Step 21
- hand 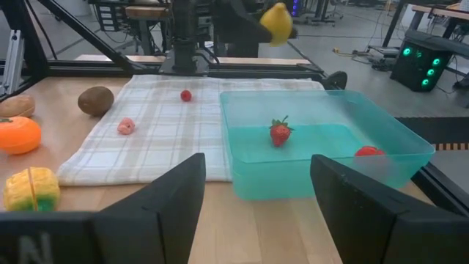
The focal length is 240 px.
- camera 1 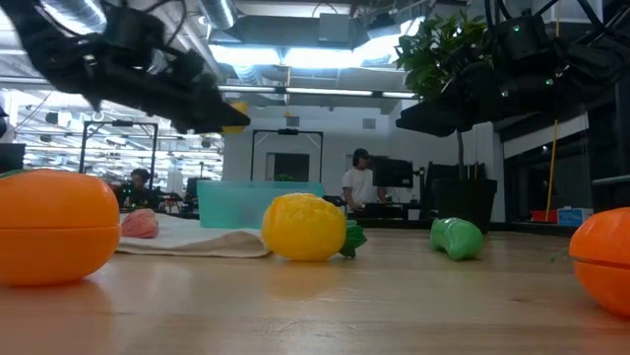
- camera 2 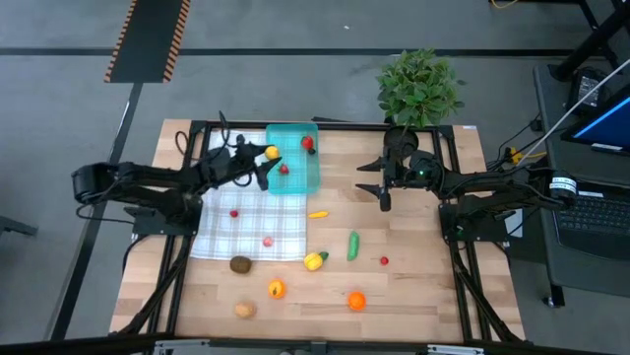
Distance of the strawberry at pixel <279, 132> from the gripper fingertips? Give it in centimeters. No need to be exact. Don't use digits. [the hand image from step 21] Twenty-eight centimetres.
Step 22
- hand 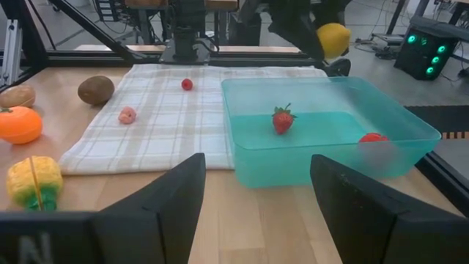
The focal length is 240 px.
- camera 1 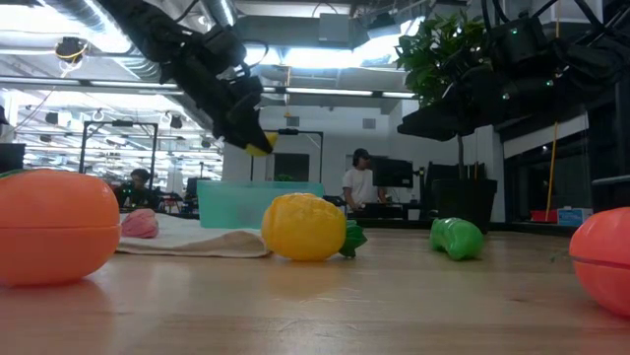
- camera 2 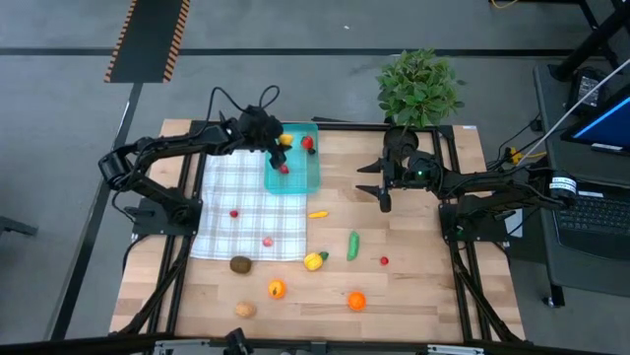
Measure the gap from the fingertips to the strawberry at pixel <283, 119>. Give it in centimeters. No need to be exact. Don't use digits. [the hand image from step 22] Twenty-eight centimetres.
